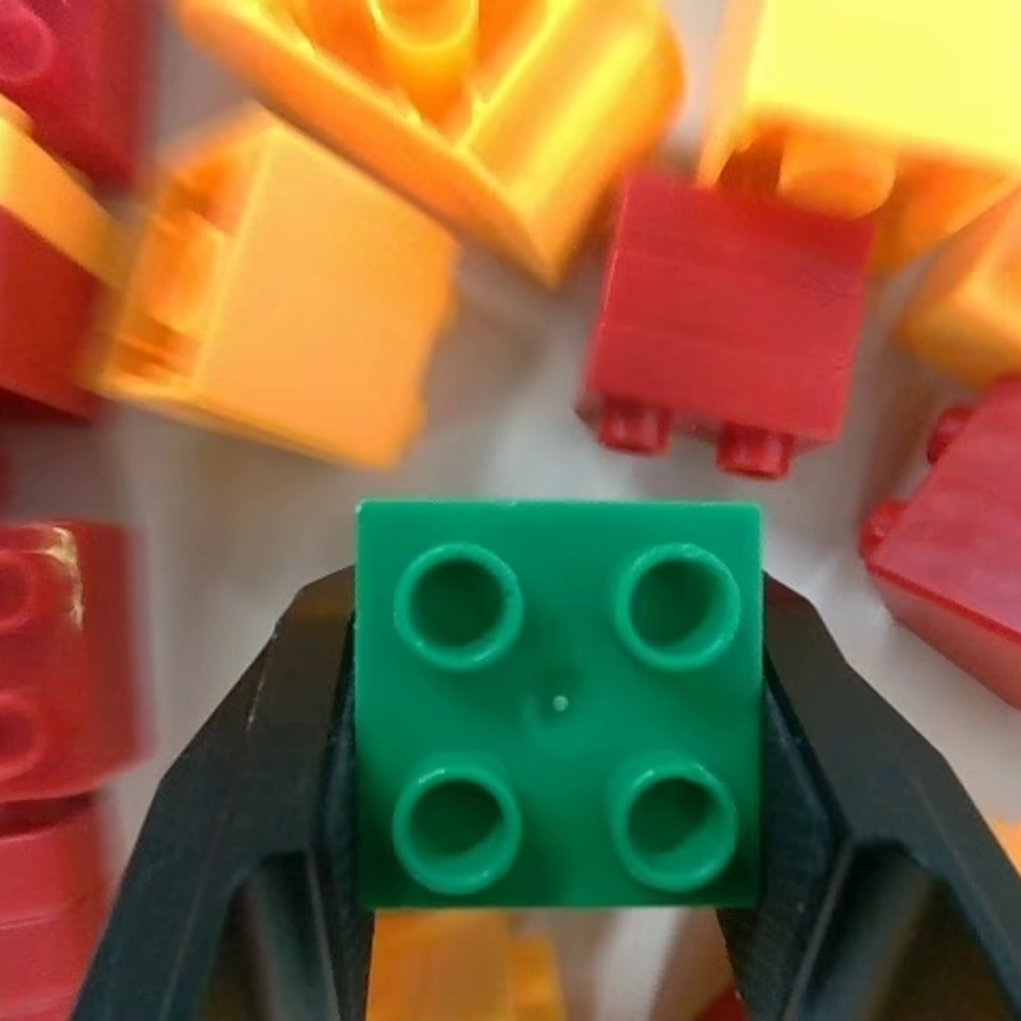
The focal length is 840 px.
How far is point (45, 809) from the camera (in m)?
0.10
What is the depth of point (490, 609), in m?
0.07
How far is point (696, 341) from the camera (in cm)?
9.3
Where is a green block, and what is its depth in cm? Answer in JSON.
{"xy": [560, 654], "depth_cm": 6.9}
